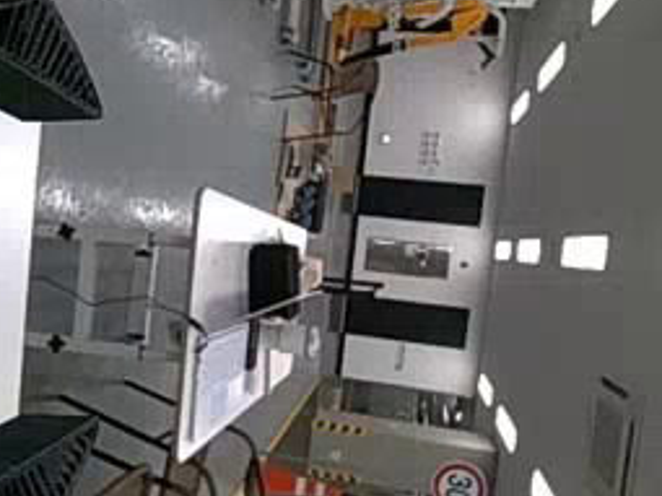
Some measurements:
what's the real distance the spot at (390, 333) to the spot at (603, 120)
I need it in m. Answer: They're about 4.705 m apart.
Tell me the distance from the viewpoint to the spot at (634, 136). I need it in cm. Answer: Looks like 444.2 cm.
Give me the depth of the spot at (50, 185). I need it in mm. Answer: Around 1779 mm.
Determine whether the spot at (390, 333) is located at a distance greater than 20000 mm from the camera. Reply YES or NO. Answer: NO.
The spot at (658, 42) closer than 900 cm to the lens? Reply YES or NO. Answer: YES.
